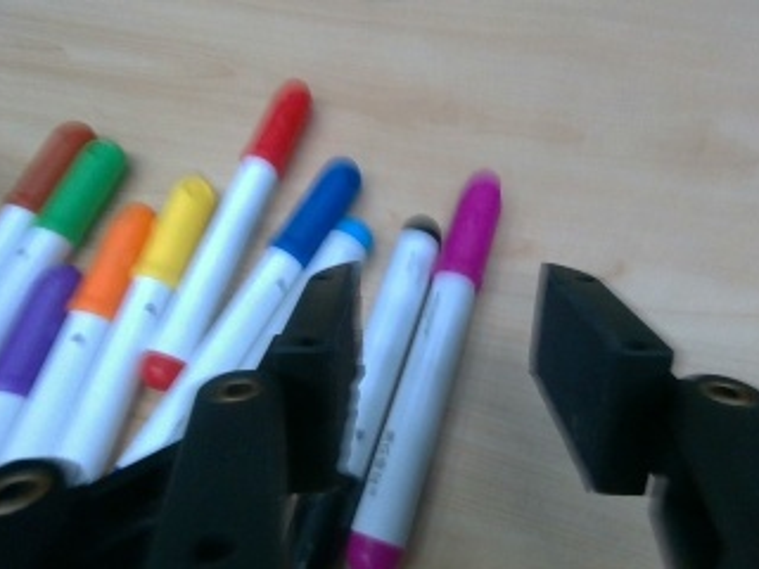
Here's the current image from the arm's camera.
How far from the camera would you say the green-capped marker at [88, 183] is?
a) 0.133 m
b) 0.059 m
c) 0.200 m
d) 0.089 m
c) 0.200 m

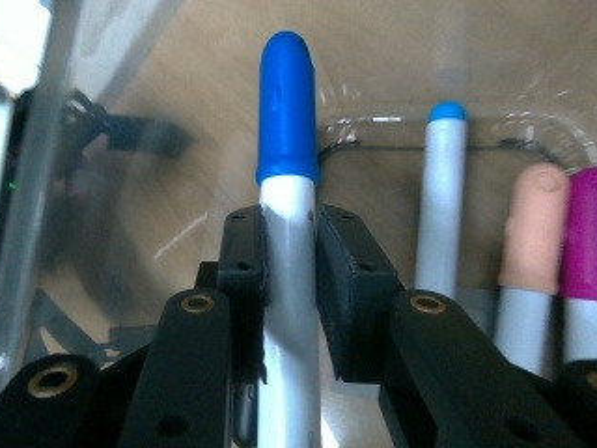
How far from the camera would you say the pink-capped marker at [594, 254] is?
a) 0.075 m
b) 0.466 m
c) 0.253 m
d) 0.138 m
d) 0.138 m

